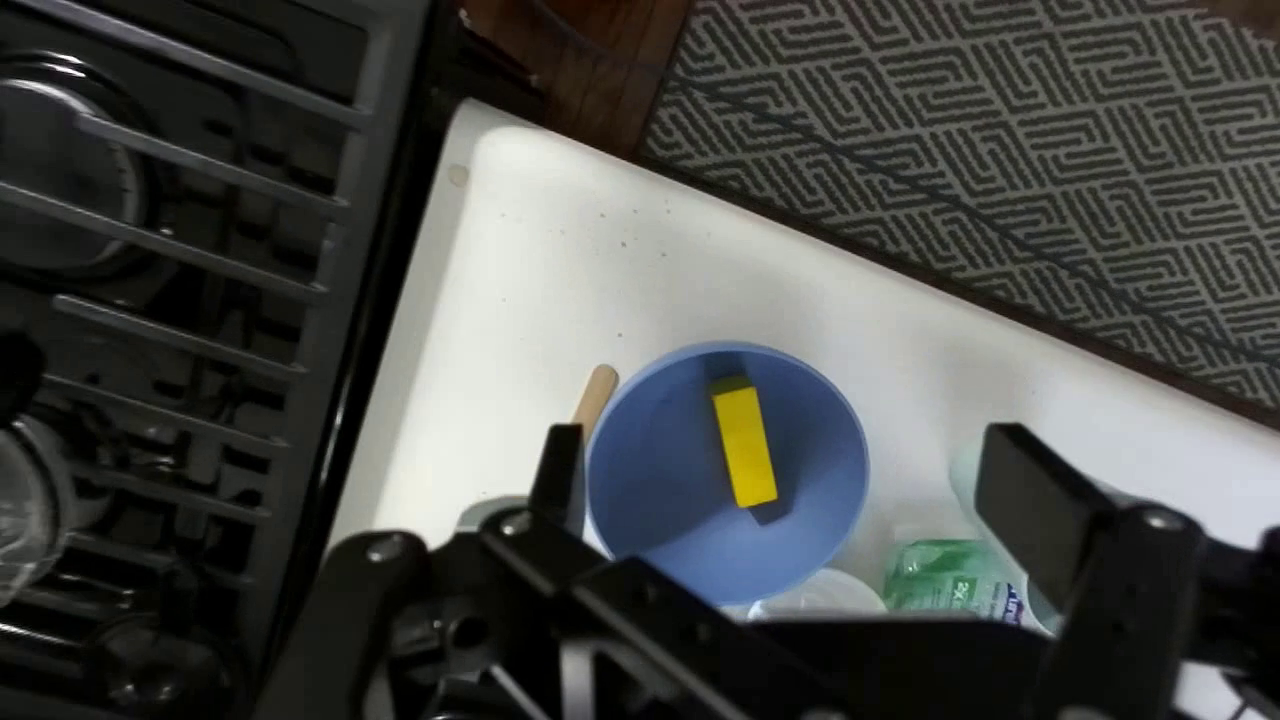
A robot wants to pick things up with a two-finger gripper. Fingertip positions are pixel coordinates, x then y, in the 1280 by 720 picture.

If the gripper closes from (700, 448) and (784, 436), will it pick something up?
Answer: Yes

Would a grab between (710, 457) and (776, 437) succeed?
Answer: Yes

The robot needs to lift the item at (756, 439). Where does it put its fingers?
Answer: [[706, 449], [777, 432]]

